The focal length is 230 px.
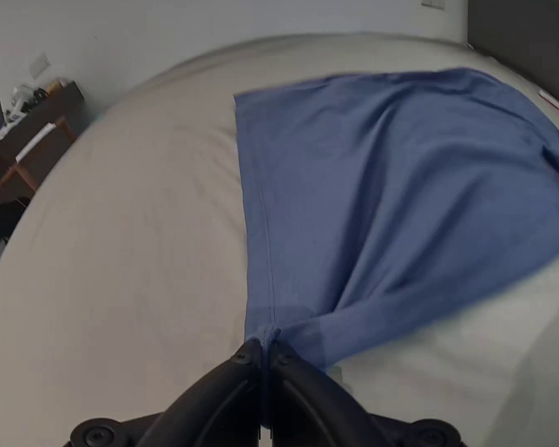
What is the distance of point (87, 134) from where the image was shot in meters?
0.639

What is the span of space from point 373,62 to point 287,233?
0.590 metres

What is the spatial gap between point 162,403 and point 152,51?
136.1 centimetres

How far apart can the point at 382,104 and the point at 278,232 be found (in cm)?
23.5

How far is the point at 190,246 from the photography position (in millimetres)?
205

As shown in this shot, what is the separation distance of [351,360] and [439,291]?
3.09 inches

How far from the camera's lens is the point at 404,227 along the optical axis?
169 mm

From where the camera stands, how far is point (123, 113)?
2.054 feet

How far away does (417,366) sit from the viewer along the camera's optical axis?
0.118m

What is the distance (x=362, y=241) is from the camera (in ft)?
0.568

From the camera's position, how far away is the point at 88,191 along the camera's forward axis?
0.328 m

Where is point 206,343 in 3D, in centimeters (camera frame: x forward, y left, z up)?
(14.6, 5.2, -8.5)

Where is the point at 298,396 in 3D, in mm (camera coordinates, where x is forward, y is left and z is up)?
(64, -7, -58)

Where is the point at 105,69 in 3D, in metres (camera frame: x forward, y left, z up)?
(0.846, 0.910, 0.857)

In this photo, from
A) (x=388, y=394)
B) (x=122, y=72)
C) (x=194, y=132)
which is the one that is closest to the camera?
(x=388, y=394)

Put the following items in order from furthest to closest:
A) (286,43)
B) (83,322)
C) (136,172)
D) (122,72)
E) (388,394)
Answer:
(122,72) > (286,43) > (136,172) > (83,322) > (388,394)

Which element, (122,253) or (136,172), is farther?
(136,172)

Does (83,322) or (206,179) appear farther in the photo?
(206,179)

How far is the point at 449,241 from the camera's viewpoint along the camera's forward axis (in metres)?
0.155

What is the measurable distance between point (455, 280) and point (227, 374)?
163 millimetres

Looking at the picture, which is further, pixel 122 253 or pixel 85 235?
pixel 85 235

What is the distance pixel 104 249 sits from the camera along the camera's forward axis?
8.91 inches

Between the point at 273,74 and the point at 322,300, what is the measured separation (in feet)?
1.781
